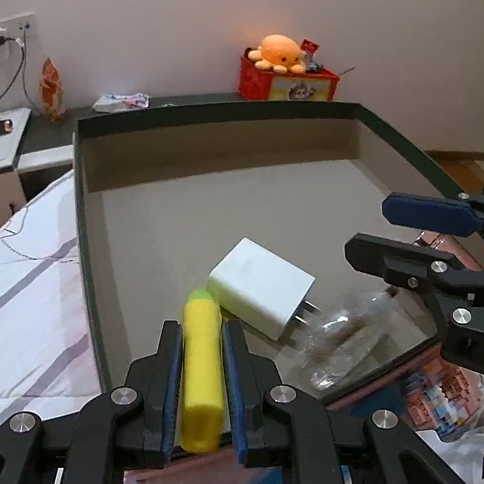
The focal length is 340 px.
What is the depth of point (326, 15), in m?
1.050
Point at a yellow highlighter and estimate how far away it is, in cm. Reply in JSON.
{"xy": [201, 315], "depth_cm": 11.8}
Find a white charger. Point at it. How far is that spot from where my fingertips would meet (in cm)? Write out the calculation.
Where the fingertips would meet: at (197, 331), depth ≈ 13.1 cm
White charger: at (252, 283), depth ≈ 17.5 cm
Forward = object depth - fingertip depth = 17.5 - 13.1 = 4.4 cm
Right of the fingertips ≈ 2.9 cm
Down from the fingertips ≈ -1.4 cm
Total distance = √(forward² + right² + down²) = √(4.4² + 2.9² + (-1.4)²) = 5.5 cm
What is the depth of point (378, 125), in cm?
27.8
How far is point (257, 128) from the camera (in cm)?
28.1
